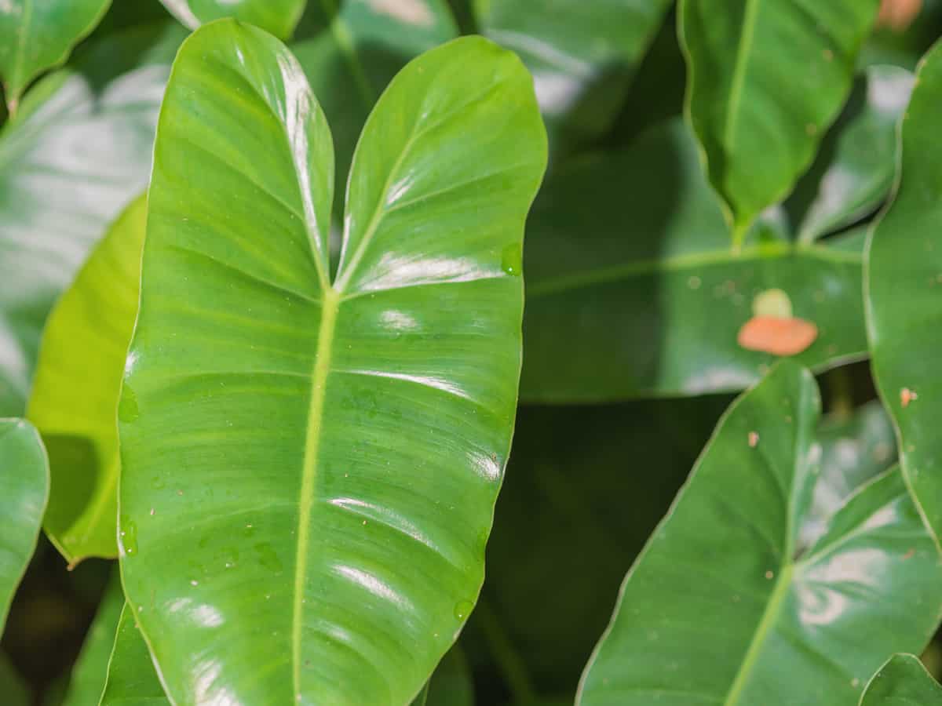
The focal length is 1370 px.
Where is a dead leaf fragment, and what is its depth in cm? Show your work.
Position in the image: (777, 335)
Edges: (738, 335), (816, 335)
Apparent span = 816 - 738 = 78 px
Real span ≈ 4.5 cm
Depth = focal length * real span / apparent span = 1370 * 4.5 / 78 = 79.0 cm
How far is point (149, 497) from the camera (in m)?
0.568
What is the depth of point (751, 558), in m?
0.703
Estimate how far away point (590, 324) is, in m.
0.798
